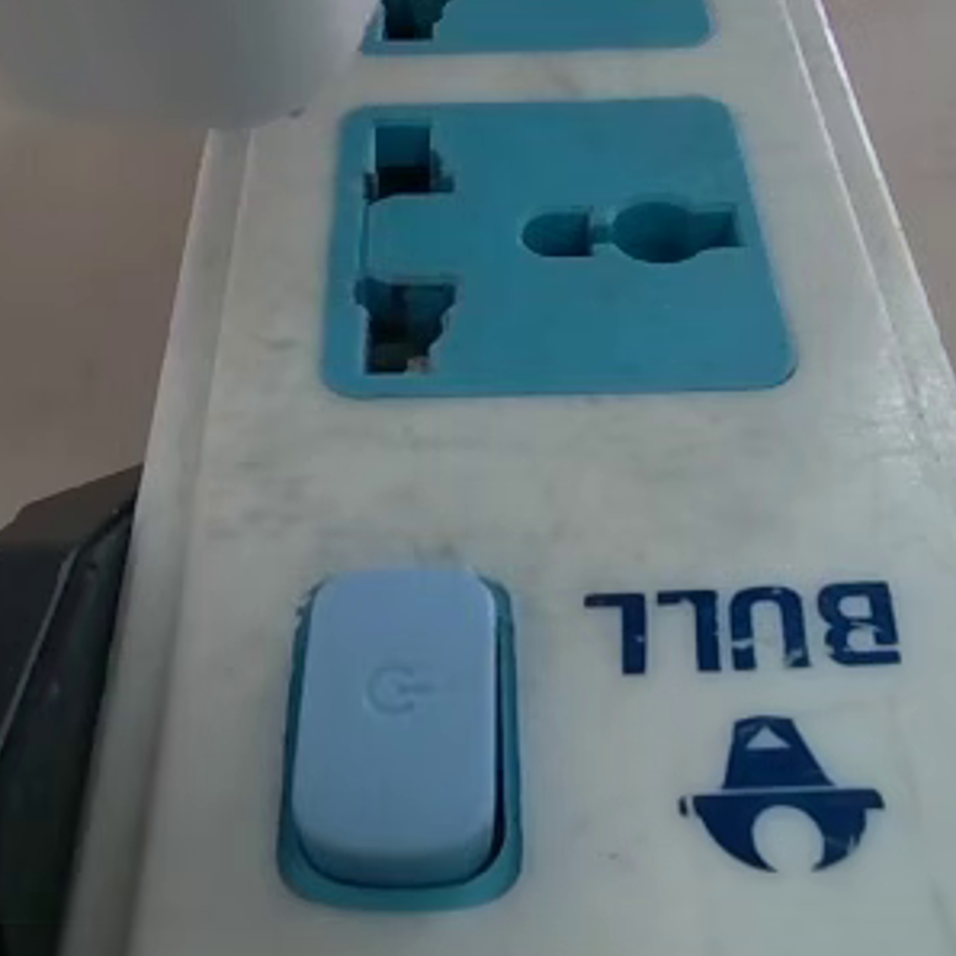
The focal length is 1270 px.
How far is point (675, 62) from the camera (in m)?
0.109
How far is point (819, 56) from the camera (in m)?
0.112
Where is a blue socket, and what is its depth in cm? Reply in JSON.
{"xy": [559, 242], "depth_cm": 9.9}
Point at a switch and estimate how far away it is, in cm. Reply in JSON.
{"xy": [399, 736], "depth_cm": 6.8}
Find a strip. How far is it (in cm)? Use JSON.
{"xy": [559, 441], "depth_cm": 8.3}
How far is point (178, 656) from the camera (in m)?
0.074
